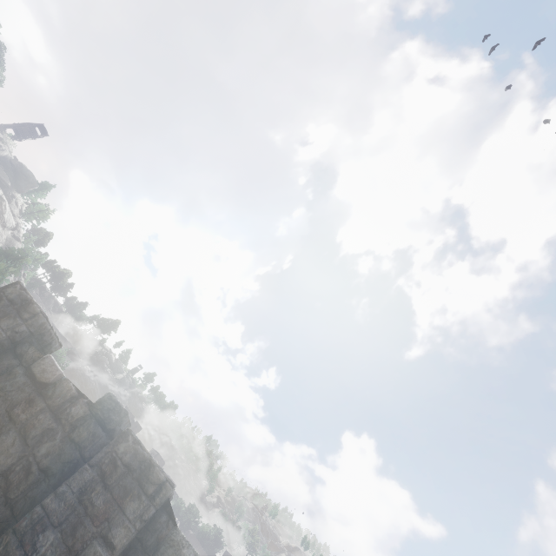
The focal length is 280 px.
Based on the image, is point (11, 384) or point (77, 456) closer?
point (77, 456)

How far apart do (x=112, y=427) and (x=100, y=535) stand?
157cm

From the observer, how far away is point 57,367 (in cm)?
550

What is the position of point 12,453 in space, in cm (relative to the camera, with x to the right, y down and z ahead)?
(-434, 287, 454)

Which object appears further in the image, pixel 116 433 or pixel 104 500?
pixel 116 433

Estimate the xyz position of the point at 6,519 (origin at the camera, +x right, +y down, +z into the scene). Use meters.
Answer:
(-3.96, 3.52, 4.06)

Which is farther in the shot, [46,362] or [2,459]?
[46,362]

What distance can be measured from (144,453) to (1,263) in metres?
41.2

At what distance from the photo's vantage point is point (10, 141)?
6469 centimetres

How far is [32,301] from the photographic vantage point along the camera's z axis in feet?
19.5

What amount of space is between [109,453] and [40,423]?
149 centimetres

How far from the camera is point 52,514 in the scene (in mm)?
3939

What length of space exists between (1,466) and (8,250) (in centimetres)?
5461

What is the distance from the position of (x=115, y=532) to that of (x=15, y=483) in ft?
6.08

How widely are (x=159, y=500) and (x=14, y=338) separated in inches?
166

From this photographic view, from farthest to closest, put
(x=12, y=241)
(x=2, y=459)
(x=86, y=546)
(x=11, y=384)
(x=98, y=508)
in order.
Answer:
(x=12, y=241) > (x=11, y=384) > (x=2, y=459) > (x=98, y=508) > (x=86, y=546)

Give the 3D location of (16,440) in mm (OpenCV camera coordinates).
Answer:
(-4387, 2723, 4672)

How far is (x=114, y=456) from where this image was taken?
4.55 meters

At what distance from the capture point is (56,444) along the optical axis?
4.77 m

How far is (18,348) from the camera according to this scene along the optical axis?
18.4 ft

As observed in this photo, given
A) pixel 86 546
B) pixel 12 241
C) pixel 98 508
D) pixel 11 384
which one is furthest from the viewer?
pixel 12 241

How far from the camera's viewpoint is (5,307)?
18.7 feet

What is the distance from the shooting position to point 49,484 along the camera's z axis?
442 centimetres
